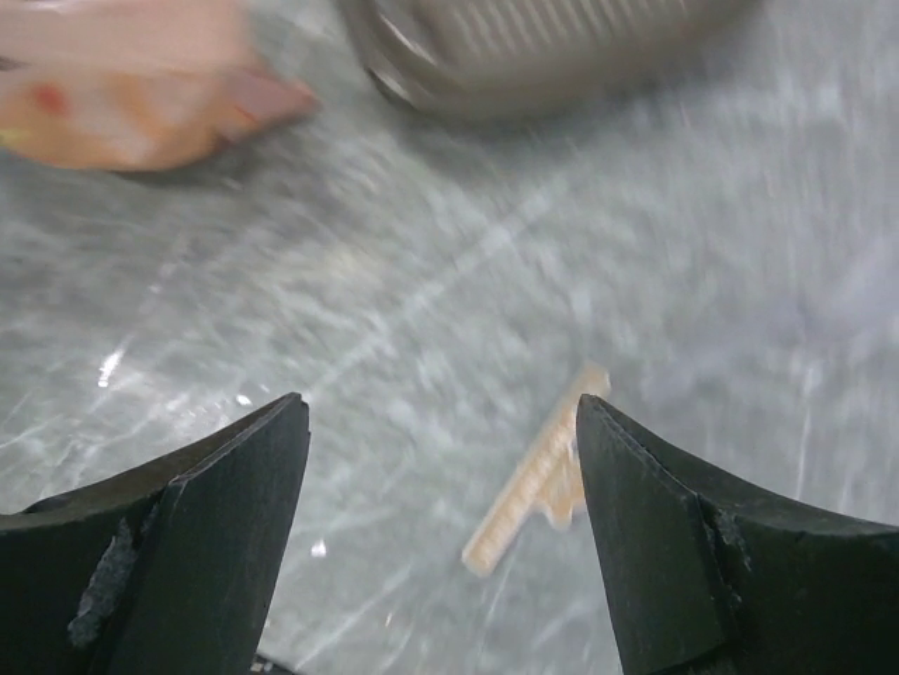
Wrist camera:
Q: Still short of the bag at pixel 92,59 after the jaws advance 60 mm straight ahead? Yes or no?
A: yes
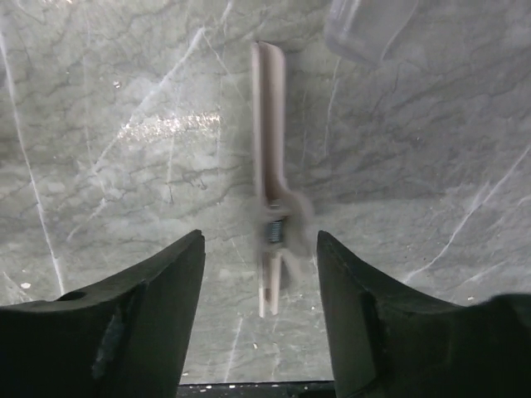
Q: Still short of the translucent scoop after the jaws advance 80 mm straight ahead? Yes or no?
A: no
